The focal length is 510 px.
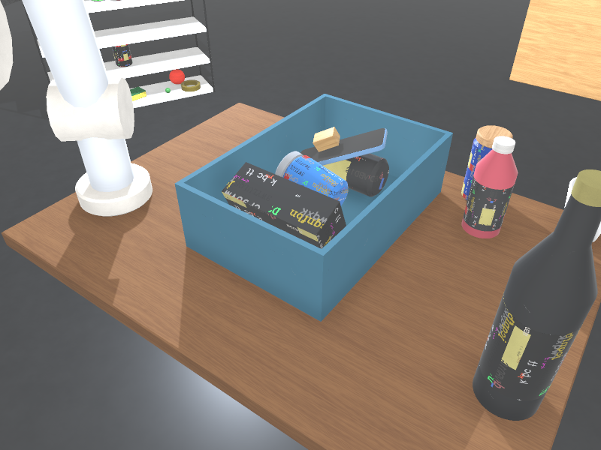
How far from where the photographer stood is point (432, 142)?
876mm

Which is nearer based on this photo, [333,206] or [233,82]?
[333,206]

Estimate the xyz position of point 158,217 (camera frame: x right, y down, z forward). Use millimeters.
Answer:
(-241, -13, 870)

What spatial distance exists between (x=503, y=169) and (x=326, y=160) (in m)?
0.273

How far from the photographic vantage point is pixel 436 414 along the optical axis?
1.912ft

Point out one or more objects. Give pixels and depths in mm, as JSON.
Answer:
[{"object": "block", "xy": [326, 139], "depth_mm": 863}, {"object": "bottle", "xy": [542, 309], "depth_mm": 470}, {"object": "phone", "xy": [350, 147], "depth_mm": 851}]

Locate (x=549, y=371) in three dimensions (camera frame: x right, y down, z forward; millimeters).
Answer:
(254, 150, 521)

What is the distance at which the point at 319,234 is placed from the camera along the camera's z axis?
2.267 ft

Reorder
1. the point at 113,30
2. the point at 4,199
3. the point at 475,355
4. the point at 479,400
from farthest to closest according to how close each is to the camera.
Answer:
1. the point at 113,30
2. the point at 4,199
3. the point at 475,355
4. the point at 479,400

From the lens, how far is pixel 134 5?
2.332 m

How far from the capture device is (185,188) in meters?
0.725

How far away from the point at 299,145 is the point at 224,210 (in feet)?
1.008

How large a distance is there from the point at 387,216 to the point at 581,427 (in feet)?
2.954

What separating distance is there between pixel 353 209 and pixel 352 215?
0.017 meters

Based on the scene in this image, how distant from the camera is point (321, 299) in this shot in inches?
26.11

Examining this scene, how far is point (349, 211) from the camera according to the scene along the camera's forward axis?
0.876 meters

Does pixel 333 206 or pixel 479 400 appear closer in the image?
pixel 479 400

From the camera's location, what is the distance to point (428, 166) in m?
0.813
